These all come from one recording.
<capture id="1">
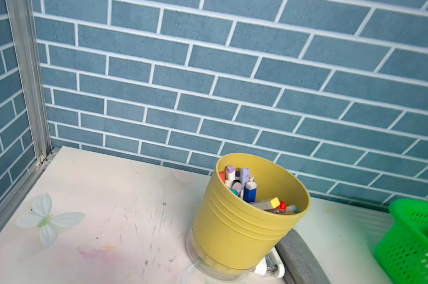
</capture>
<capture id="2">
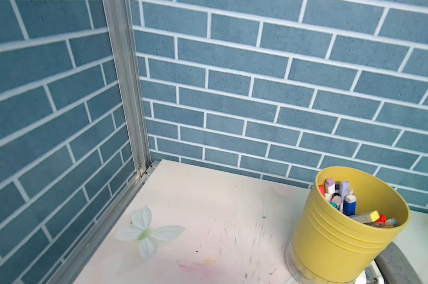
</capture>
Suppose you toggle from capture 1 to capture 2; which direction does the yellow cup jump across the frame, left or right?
right
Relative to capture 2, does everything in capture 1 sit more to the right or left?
left
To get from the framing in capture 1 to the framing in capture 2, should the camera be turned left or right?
left
